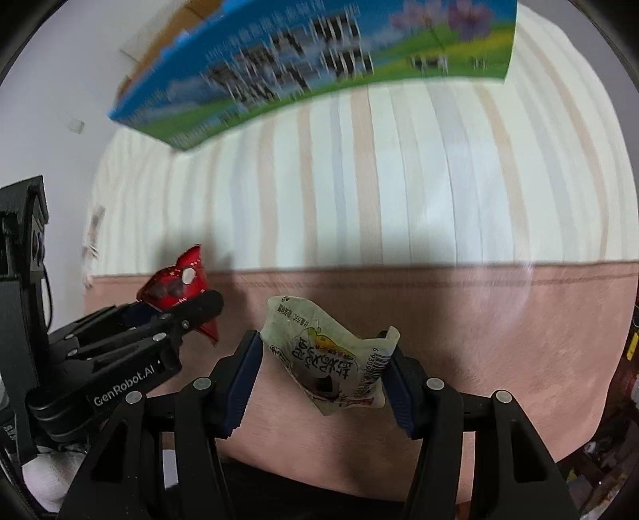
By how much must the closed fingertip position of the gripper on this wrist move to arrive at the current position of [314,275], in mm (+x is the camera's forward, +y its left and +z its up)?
(55, 7, 32)

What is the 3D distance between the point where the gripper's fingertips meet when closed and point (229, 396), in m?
0.07

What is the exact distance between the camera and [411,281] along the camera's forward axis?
16.1cm

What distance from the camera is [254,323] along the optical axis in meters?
0.20

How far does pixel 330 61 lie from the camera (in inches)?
5.49

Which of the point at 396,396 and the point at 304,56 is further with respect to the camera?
the point at 304,56

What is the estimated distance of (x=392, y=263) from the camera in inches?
6.51

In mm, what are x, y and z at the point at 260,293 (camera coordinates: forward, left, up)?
(202, 52, -20)

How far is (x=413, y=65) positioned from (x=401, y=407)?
22.1cm

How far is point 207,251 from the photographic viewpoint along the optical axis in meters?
0.23

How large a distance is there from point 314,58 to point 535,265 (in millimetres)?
221

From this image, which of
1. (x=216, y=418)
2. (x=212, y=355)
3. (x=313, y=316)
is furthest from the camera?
(x=212, y=355)

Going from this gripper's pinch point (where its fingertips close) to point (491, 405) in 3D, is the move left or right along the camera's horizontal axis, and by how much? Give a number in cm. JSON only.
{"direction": "right", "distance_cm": 5.6}

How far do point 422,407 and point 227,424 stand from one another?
0.204 feet

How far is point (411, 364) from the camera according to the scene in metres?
0.09

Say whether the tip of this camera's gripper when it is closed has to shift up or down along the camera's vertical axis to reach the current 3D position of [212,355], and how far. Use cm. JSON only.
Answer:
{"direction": "down", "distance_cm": 5.1}

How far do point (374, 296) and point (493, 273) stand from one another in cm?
8.8

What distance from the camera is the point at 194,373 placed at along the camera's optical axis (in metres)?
0.23

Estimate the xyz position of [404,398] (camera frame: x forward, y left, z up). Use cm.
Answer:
(7.3, -2.8, -4.4)

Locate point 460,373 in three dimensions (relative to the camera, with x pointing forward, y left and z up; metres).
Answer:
(0.145, -0.098, -0.074)

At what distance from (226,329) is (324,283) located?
0.11 metres

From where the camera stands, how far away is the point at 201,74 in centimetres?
13.3

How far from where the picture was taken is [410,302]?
16.0cm

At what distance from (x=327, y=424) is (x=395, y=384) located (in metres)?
0.13

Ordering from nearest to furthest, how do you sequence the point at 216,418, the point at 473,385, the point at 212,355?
the point at 216,418
the point at 473,385
the point at 212,355

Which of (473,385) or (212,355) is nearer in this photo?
(473,385)
